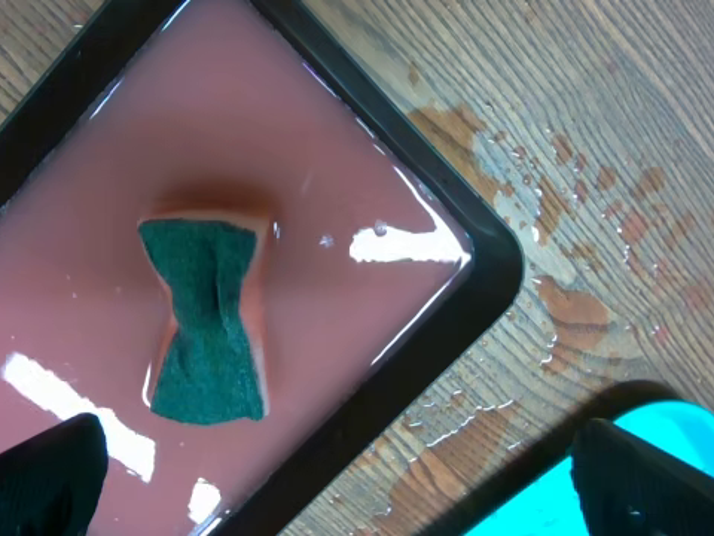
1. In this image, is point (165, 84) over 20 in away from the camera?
No
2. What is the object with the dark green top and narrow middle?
It is a scrubbing sponge.
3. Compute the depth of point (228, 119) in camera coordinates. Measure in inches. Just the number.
8.0
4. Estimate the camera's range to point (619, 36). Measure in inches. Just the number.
9.0
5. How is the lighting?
Bright, with glare on the liquid
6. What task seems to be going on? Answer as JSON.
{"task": "cleaning or wiping with a sponge in liquid"}
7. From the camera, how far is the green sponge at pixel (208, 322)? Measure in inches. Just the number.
7.7
